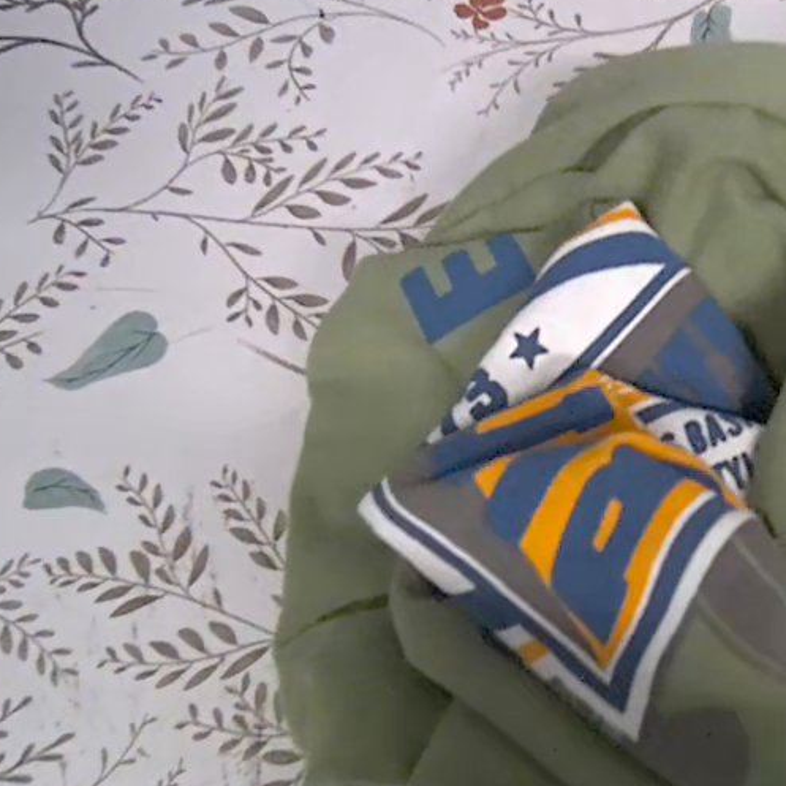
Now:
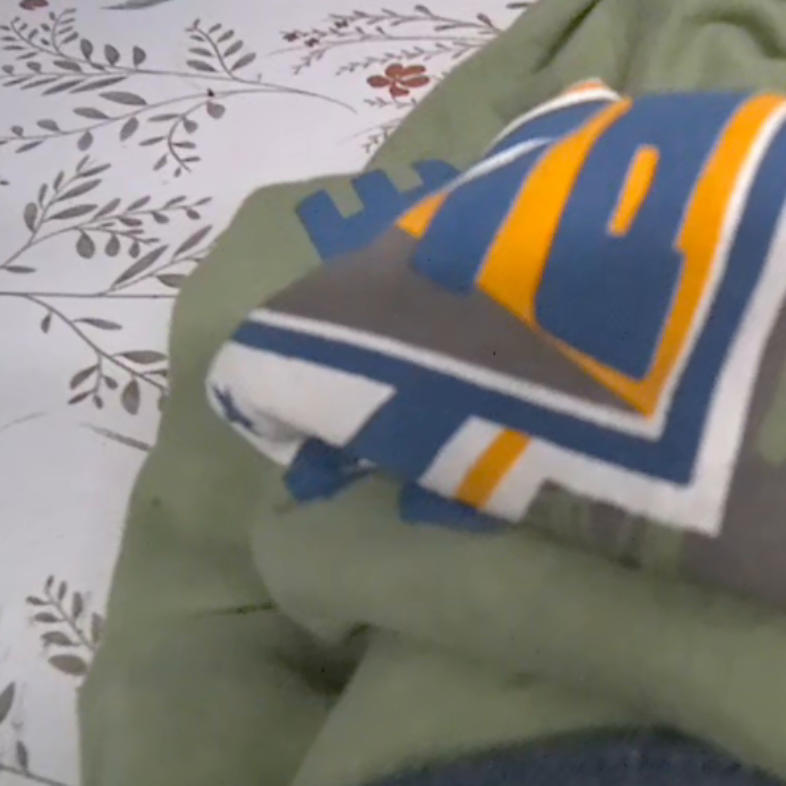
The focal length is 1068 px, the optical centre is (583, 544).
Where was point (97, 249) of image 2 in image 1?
[238, 174]
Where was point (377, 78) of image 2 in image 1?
[462, 6]
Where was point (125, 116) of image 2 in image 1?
[252, 34]
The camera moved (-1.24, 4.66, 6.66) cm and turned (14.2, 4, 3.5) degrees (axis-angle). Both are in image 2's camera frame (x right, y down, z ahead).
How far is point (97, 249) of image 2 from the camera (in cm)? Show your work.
Same point in image 1: (238, 174)
Lens distortion: small, but non-square pixels can throw off triangulation
Estimated depth ≈ 23.8 cm
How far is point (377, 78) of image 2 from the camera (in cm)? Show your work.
Same point in image 1: (462, 6)
Lens distortion: small, but non-square pixels can throw off triangulation
Estimated depth ≈ 27.2 cm
